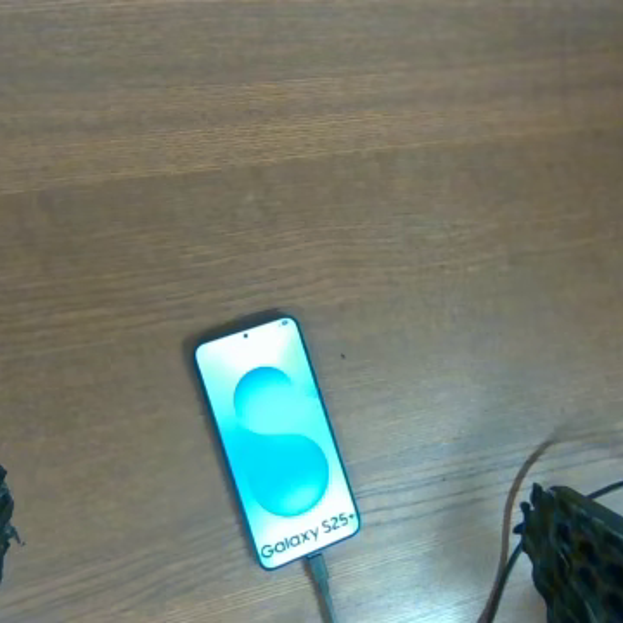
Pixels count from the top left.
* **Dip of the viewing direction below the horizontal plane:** 72°
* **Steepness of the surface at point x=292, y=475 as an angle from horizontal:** 2°
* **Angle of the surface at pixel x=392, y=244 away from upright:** 90°
